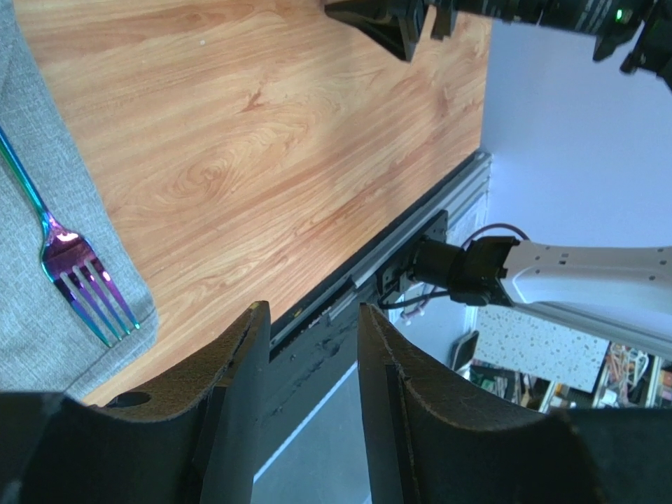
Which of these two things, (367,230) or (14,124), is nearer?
(14,124)

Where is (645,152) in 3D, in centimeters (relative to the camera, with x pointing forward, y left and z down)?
(68.6, -45.5, -14.6)

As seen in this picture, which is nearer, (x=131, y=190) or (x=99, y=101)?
(x=99, y=101)

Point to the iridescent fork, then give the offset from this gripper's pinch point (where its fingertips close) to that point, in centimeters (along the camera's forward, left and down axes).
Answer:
(66, 262), offset (8.5, 13.5, -1.5)

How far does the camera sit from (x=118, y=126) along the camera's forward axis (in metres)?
0.259

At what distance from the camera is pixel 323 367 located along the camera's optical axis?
529mm

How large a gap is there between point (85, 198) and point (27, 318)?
6.8 centimetres

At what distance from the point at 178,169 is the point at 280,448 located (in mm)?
338

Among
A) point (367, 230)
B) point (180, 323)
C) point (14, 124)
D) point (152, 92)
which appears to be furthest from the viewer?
point (367, 230)

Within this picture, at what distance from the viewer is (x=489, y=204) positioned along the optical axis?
2.909 feet

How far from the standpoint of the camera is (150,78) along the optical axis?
0.267 metres

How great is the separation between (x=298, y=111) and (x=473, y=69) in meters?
0.399

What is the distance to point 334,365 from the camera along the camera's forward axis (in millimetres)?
550

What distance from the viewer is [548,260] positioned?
528 mm

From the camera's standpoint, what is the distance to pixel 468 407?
0.233 ft

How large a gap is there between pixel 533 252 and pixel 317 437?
0.348 m

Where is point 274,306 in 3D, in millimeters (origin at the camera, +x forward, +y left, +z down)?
(430, 59, 52)

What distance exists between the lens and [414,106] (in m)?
0.554
